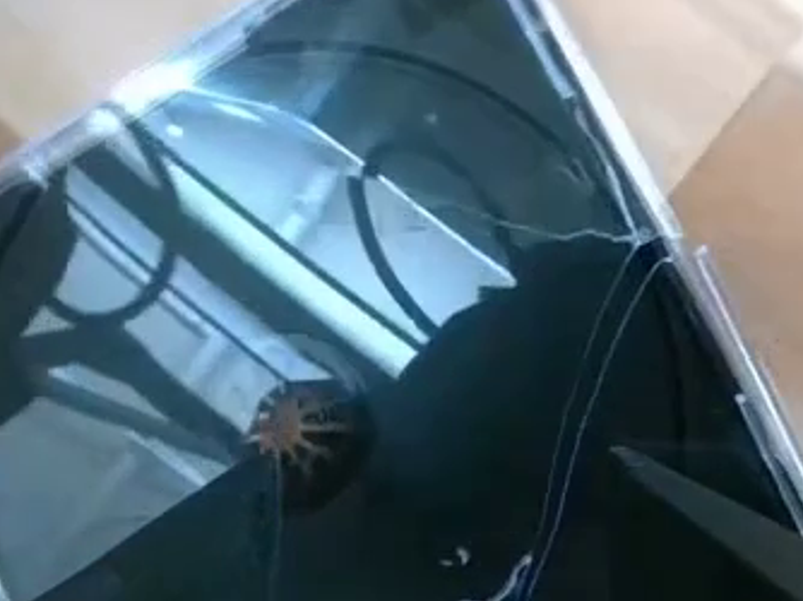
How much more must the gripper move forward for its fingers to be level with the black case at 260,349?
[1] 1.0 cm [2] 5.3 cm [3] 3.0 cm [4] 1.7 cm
3
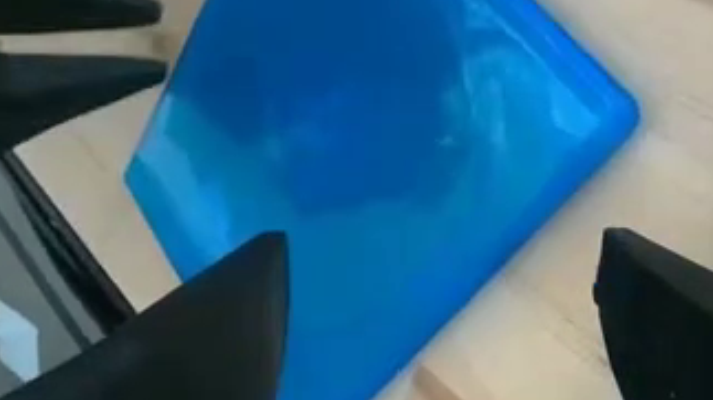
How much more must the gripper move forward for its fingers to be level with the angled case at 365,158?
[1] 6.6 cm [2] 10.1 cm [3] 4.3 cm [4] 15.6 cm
2
